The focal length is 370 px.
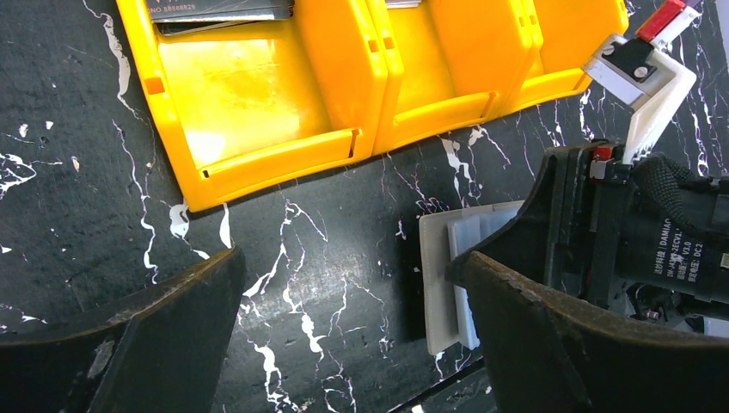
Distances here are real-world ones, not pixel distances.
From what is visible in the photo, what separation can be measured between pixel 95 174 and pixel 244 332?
0.131 meters

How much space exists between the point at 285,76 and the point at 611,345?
0.806 feet

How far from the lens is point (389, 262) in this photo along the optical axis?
291 millimetres

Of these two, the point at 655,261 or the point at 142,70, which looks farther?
the point at 655,261

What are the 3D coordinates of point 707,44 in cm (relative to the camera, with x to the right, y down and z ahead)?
(48.6, -23.0, 51.2)

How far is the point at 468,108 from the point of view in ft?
0.906

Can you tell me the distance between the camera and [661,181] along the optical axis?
7.19 inches

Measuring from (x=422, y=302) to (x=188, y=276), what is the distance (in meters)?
0.226

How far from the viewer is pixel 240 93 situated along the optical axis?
9.65 inches

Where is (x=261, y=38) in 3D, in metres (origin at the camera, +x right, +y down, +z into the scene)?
(-0.065, -0.117, 0.252)

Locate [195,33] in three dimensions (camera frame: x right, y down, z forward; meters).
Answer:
(-0.103, -0.113, 0.235)

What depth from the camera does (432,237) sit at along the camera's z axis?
0.930 feet

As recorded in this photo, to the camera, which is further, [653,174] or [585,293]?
[585,293]

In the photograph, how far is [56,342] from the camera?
57mm

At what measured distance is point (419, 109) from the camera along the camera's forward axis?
252 millimetres

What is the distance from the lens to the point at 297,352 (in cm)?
25.9

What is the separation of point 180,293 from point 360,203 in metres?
0.195

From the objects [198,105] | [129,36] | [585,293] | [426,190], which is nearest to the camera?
[129,36]

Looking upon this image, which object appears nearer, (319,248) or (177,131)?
(177,131)

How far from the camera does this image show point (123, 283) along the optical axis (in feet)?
0.712

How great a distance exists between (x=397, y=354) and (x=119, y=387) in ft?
0.807

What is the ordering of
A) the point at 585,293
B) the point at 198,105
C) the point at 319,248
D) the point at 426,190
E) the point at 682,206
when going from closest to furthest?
the point at 682,206
the point at 585,293
the point at 198,105
the point at 319,248
the point at 426,190

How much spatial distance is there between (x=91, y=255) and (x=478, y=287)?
0.211 metres
